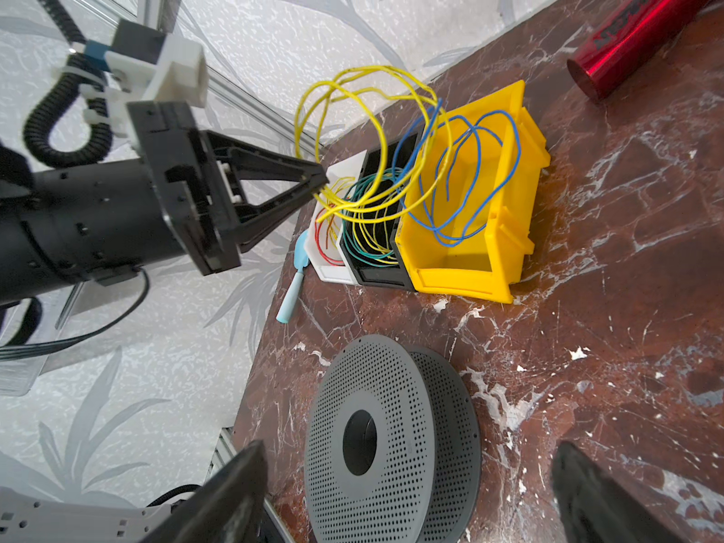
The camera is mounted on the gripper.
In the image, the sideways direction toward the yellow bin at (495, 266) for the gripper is right.
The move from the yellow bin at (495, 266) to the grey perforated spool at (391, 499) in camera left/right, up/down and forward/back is 8.8 centimetres to the left, 18.1 centimetres down and 0.7 centimetres back.
